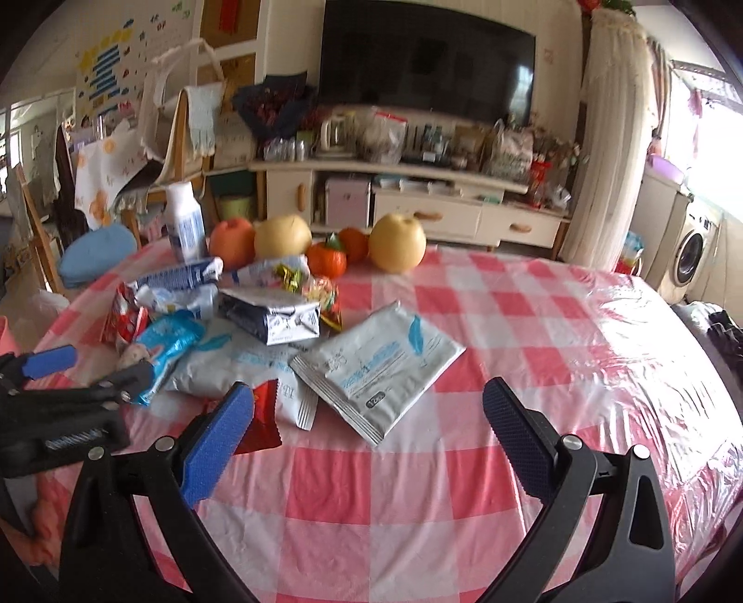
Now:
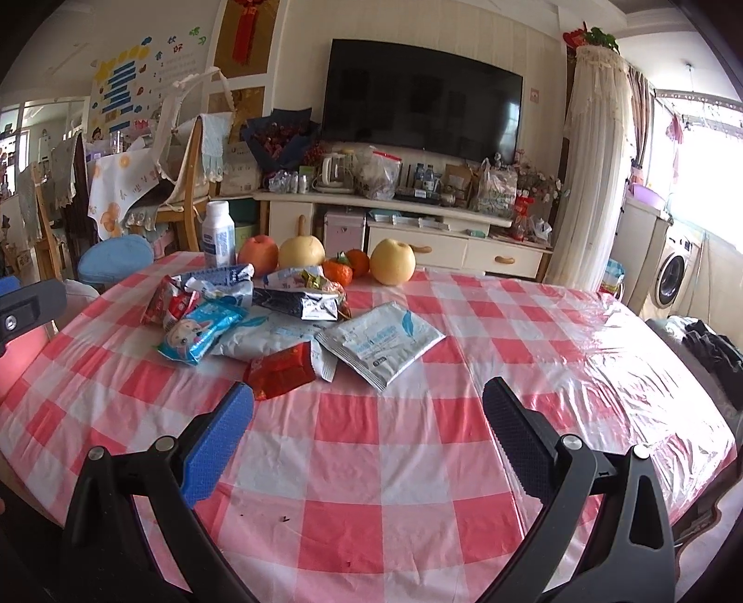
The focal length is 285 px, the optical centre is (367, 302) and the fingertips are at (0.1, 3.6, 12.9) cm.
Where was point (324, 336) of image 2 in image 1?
[301, 364]
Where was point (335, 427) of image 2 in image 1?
[314, 500]
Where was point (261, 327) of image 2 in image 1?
[221, 352]
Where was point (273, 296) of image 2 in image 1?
[238, 304]
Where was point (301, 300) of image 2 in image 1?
[265, 318]
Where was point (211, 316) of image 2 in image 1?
[163, 338]
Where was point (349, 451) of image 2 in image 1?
[331, 534]
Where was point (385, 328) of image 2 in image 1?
[385, 345]
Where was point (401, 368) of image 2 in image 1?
[405, 407]
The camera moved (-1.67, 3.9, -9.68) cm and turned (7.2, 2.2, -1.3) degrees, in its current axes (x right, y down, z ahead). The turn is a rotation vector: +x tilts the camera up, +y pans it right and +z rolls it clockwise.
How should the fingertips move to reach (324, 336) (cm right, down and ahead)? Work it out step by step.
In image 1: (301, 364)
Lens distortion: small
With the camera's turn undone = (301, 364) rotated by (-7.2, -2.2, 1.3) degrees = (285, 402)
Disparity in y = 402 - 336 = 66 px
Pixels from centre = 402 - 302 = 100 px
Depth = (focal length * move down - pixels from centre * move ahead) / disparity = (285 * 3.9 - 100 * (-9.68)) / 66 = (1111.5 - (-968)) / 66 = 2079.5 / 66 = 31.5 cm
Right of the camera = (x - centre x) * depth / focal length = (324 - 367) * 31.5 / 285 = -4.8 cm
Down from the camera = (y - centre y) * depth / focal length = (336 - 302) * 31.5 / 285 = 3.8 cm
From the fingertips = (right, down, depth) - fingertips = (-4.8, 3.8, 31.5) - (0.1, 3.6, 12.9) = (-4.9, 0.2, 18.6) cm
Between the fingers? no
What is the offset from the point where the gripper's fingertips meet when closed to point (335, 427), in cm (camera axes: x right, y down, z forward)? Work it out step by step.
In image 1: (314, 500)
Lens distortion: too large to triangulate
Estimated depth: about 23.0 cm
Right of the camera: about -2.7 cm
Down from the camera: about 10.9 cm
From the fingertips = (right, down, depth) - fingertips = (-2.7, 10.9, 23.0) - (0.1, 3.6, 12.9) = (-2.8, 7.3, 10.1) cm
Between the fingers? no
